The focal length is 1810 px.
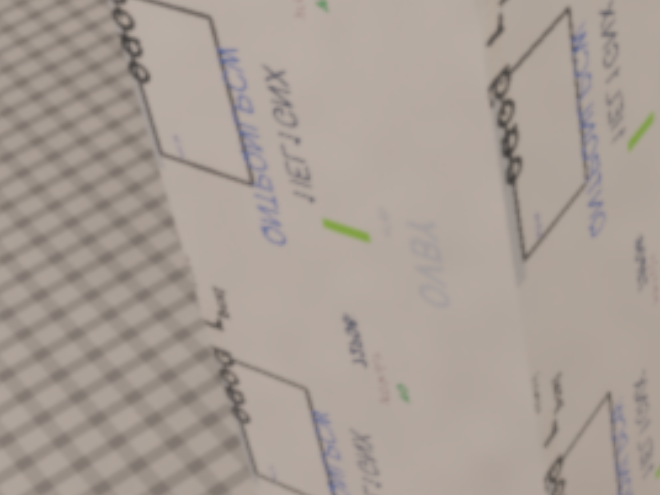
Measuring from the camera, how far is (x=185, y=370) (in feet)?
1.494

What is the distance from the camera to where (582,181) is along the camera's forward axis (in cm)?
26.7

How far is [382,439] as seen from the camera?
0.307 metres

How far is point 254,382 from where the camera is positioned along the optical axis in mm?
320

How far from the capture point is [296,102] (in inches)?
10.26

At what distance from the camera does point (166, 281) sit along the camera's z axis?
48.1 cm
